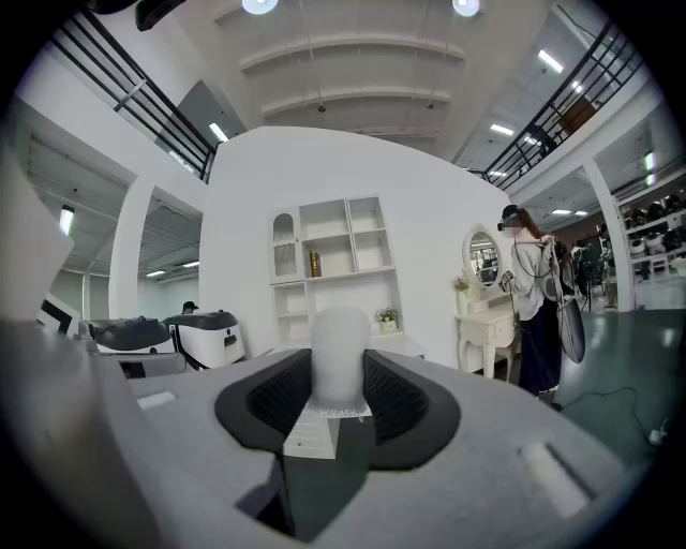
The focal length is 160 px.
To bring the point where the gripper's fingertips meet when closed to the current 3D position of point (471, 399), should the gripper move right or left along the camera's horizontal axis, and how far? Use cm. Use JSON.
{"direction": "right", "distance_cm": 5.9}

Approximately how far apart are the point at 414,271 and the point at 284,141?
2169 millimetres

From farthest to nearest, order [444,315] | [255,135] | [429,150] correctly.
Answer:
1. [429,150]
2. [255,135]
3. [444,315]

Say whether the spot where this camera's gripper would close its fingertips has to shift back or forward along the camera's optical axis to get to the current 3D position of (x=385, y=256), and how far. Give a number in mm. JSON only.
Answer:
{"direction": "forward", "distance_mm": 1242}

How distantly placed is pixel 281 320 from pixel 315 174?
1.486 metres

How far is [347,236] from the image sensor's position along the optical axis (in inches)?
50.65

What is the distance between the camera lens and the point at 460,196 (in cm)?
148.8

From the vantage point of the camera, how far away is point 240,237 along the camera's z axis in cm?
153.3

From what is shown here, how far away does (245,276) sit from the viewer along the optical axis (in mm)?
1487

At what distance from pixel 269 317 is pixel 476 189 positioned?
271.9 centimetres

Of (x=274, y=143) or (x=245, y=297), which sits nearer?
(x=245, y=297)

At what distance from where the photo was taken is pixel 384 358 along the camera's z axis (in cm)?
9.4

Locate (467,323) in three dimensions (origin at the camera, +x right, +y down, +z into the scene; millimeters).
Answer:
(1117, 449, 1181)

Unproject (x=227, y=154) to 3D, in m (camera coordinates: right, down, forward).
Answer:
(-1.579, -1.643, 1.704)

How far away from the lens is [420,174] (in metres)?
1.531

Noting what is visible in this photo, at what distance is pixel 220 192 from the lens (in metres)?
1.625

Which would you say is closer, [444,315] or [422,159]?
[444,315]

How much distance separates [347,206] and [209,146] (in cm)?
258.9

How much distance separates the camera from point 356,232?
123.1 centimetres

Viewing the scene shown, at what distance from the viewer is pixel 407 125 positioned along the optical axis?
3.534 metres

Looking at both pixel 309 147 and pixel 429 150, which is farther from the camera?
pixel 429 150

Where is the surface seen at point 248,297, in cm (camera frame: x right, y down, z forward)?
(-91.1, 25.0, 146.6)

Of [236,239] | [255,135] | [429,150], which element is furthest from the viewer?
[429,150]

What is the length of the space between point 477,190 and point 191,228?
13.006ft

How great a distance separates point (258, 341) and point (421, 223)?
6.457ft

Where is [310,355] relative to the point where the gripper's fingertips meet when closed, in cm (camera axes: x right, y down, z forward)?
(-1.4, 0.6, 0.0)

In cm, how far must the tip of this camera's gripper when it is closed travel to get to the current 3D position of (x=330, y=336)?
0.9
